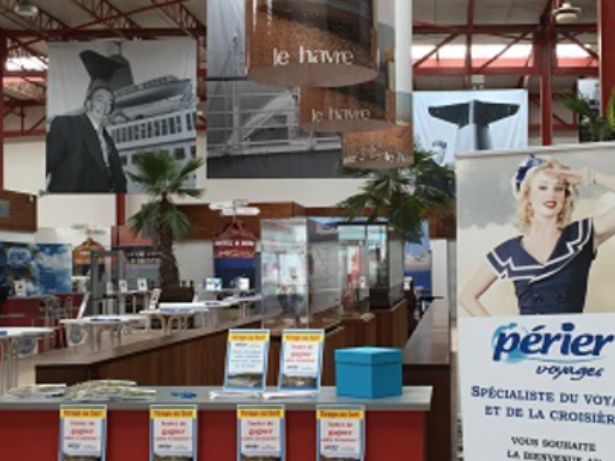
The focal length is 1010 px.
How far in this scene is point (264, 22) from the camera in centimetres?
340

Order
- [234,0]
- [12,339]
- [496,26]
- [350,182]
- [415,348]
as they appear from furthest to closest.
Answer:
[350,182], [496,26], [234,0], [12,339], [415,348]

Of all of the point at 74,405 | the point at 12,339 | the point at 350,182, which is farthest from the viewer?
the point at 350,182

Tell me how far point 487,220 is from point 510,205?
0.26 ft

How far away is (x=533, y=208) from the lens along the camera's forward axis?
284cm

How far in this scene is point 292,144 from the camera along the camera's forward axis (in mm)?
19217

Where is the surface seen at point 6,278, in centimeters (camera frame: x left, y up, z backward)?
(549, -88, -1860)

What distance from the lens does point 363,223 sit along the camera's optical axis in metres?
12.8

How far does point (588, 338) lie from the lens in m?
2.68

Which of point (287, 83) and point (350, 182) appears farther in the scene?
point (350, 182)

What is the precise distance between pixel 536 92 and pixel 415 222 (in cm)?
1607

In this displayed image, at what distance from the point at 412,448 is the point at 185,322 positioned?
1371 centimetres

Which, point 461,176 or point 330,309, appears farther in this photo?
point 330,309

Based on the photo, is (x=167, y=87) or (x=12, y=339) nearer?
(x=12, y=339)

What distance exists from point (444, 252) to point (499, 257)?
22.8 meters

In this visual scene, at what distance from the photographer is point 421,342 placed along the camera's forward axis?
5664 millimetres

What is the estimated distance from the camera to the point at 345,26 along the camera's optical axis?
3.42 metres

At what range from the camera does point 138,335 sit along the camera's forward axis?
2103 centimetres

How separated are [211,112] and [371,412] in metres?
15.5

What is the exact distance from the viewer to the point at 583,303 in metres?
2.73

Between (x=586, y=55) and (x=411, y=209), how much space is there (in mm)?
12209

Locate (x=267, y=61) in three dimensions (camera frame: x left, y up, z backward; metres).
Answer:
(0.13, 0.57, -3.42)

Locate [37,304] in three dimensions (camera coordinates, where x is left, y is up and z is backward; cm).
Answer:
(481, -132, -1815)
